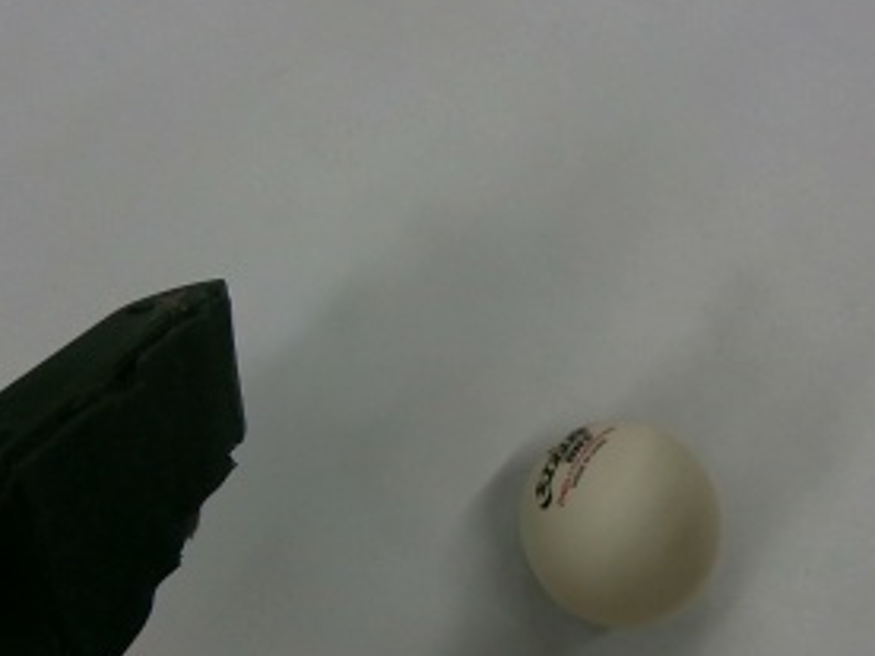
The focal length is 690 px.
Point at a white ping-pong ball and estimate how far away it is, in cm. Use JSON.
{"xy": [619, 521], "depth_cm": 12.5}
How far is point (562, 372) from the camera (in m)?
0.17
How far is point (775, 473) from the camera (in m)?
0.16
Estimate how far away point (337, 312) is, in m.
0.18
